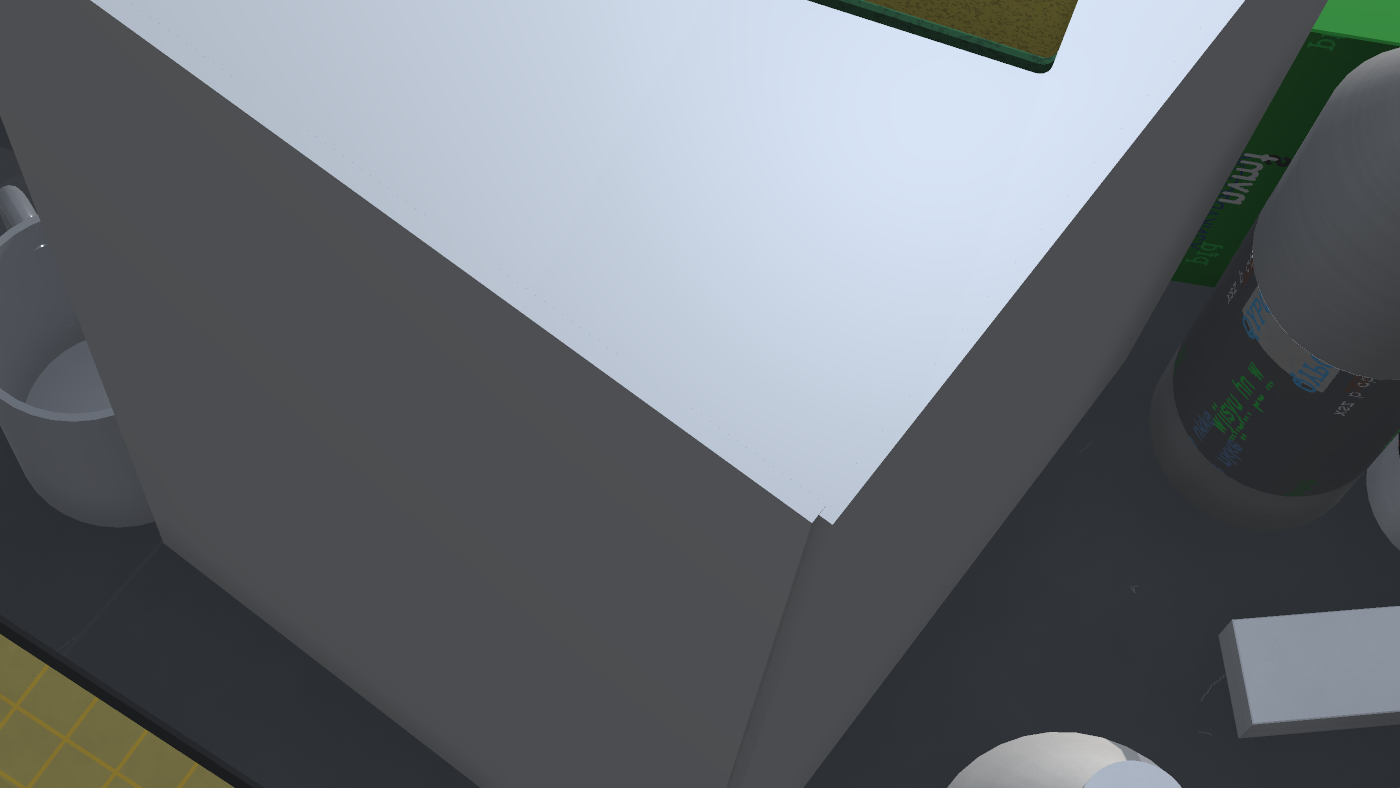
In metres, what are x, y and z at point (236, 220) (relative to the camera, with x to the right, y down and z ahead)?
(-0.112, -0.042, 0.600)

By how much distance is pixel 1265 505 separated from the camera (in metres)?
0.980

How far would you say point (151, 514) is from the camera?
967mm

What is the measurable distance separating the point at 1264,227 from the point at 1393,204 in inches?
3.34

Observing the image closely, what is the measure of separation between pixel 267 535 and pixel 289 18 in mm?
327

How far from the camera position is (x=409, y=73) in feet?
1.790

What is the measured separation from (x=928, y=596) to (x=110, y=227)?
34.4 cm

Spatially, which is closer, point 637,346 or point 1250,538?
point 637,346

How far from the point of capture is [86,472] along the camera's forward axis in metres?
0.918

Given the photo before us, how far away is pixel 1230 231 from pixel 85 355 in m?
0.461

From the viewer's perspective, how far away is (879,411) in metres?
0.522

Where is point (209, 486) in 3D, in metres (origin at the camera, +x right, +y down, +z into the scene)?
(-0.166, 0.031, 0.843)

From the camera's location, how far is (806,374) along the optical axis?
52.4 cm

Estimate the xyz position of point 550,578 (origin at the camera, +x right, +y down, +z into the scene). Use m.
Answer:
(-0.040, 0.049, 0.664)

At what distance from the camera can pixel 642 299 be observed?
528 mm

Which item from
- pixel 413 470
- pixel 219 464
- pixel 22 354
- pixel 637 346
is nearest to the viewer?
pixel 637 346

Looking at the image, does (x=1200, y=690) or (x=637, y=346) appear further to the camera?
(x=1200, y=690)

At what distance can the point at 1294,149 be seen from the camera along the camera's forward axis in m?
0.936

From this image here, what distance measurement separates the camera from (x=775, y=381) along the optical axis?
52.3 cm

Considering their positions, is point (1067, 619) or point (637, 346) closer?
point (637, 346)

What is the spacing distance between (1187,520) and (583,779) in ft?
1.011

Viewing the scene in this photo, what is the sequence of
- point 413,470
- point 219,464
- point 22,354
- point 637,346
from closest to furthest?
point 637,346 → point 413,470 → point 219,464 → point 22,354

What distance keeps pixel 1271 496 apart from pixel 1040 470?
9.1cm
